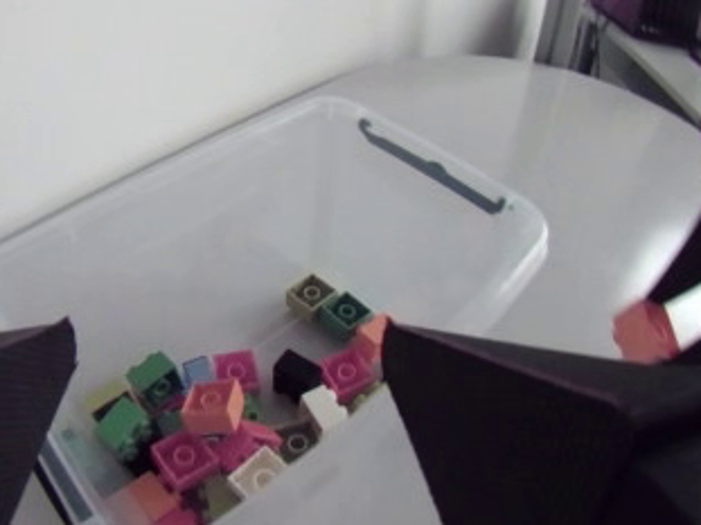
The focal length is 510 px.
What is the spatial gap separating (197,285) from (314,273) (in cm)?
12.3

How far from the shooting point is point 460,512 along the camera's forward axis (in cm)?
8.1

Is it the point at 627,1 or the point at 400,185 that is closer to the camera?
the point at 400,185

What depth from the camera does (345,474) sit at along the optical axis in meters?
0.35

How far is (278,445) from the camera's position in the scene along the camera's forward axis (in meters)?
0.32

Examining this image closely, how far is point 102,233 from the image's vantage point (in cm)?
25.5

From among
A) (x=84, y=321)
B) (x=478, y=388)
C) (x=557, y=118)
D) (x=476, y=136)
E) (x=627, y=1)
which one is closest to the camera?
(x=478, y=388)

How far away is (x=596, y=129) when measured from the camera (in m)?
0.74

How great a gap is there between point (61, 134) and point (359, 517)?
45.4cm

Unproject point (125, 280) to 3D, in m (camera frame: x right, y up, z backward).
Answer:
(-0.134, -0.013, -0.285)

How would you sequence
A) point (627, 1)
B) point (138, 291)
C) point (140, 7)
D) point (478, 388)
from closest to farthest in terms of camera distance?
point (478, 388) < point (138, 291) < point (140, 7) < point (627, 1)

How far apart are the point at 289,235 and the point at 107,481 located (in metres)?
0.23

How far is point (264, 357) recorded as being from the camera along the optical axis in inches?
15.94

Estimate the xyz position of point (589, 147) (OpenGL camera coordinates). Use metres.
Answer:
(0.368, 0.157, -0.700)

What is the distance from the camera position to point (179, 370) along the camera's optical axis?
36.6cm

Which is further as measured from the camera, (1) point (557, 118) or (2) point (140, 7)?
(1) point (557, 118)

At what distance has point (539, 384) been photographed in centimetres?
6.5

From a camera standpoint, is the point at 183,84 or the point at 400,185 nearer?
the point at 400,185

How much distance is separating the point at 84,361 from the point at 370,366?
0.20 metres

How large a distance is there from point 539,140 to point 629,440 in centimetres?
71.5

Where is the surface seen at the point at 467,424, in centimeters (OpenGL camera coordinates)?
(2.0, -2.7, -8.1)

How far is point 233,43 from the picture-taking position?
0.58m

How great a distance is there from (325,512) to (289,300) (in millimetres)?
179
